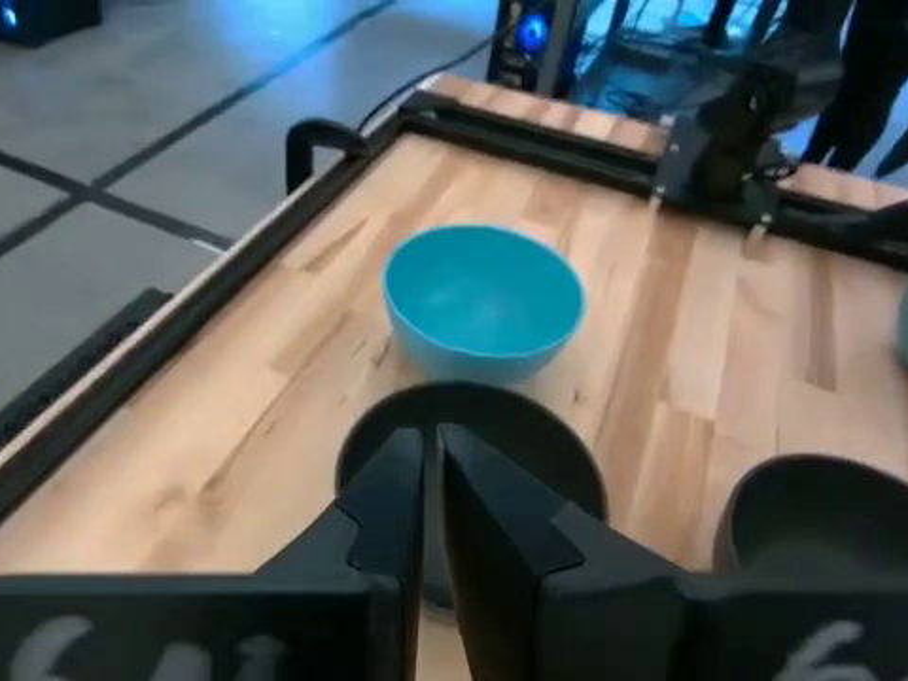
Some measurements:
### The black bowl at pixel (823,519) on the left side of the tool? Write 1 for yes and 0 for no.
0

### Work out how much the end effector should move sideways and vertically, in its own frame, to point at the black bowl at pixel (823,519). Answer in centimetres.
Right by 26.8 cm, then down by 17.0 cm.

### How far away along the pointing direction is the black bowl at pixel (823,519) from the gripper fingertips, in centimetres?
21.8 cm.

